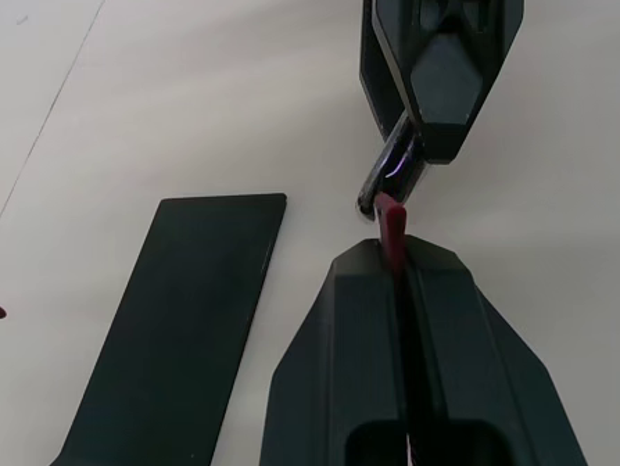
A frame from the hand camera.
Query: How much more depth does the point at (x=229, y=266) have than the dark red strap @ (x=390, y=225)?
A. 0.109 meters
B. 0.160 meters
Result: A
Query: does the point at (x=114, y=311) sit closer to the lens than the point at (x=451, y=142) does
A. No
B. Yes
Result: A
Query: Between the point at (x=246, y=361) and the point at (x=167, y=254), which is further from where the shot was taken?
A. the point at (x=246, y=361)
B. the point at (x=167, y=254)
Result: B
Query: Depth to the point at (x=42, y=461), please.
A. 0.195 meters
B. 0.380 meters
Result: A
